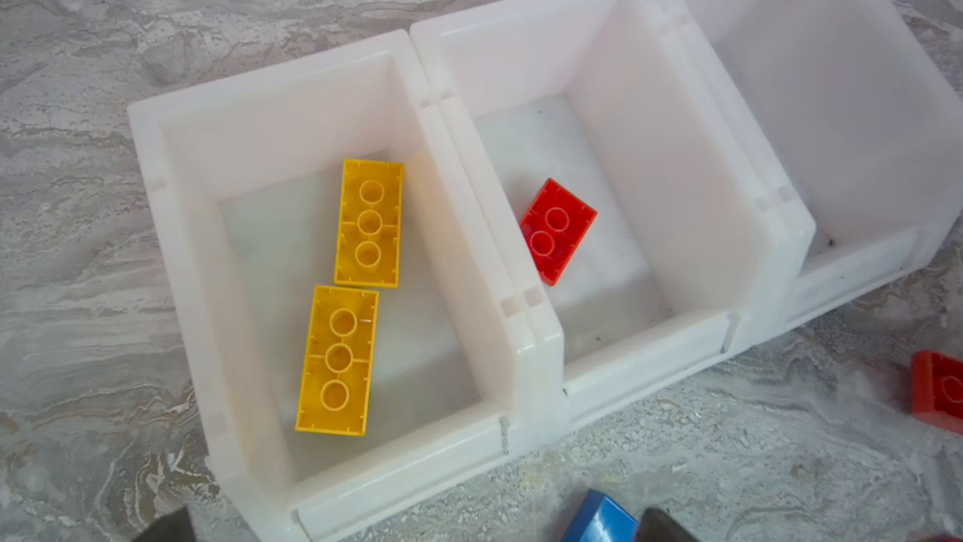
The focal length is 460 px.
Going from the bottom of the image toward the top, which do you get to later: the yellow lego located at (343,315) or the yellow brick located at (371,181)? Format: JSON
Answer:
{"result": "the yellow brick"}
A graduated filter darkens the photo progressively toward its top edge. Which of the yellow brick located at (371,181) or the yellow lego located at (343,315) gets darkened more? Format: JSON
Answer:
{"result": "the yellow brick"}
